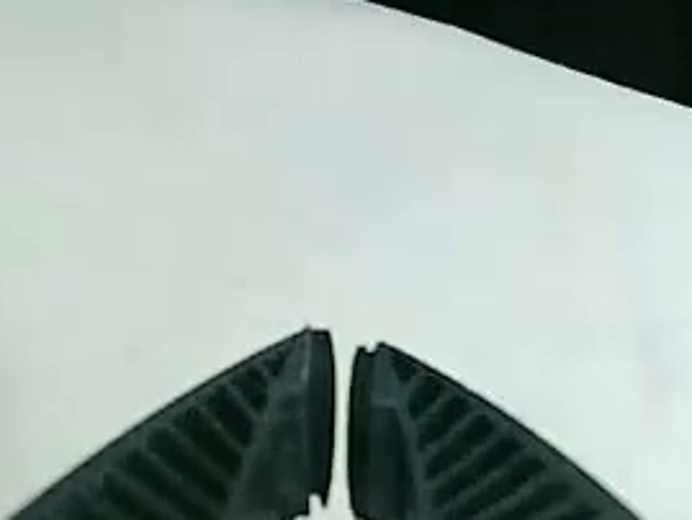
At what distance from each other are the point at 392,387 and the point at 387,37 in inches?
11.53

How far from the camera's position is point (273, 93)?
1.257 ft

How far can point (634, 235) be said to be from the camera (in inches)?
14.45

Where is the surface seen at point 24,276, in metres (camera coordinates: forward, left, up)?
(0.332, 0.091, -0.005)

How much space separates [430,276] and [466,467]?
23.7 centimetres

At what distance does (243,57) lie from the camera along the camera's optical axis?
392 mm

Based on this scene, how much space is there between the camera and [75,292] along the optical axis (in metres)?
0.331

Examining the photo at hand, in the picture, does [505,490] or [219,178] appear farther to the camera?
[219,178]

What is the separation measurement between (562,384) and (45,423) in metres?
0.141

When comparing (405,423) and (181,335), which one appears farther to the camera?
(181,335)

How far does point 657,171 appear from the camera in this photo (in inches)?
15.13

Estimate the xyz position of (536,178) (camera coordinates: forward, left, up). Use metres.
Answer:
(0.376, -0.062, 0.026)

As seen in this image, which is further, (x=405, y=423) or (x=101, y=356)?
(x=101, y=356)

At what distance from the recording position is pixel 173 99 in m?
0.378

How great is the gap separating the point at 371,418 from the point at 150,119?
262 mm

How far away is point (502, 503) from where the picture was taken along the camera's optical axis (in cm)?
10.6

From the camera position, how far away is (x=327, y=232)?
35.4cm

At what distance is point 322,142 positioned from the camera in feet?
1.226

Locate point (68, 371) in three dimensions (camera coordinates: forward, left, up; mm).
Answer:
(316, 74, -30)

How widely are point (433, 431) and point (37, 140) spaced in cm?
26.9

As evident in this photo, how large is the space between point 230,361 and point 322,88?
10.9 cm
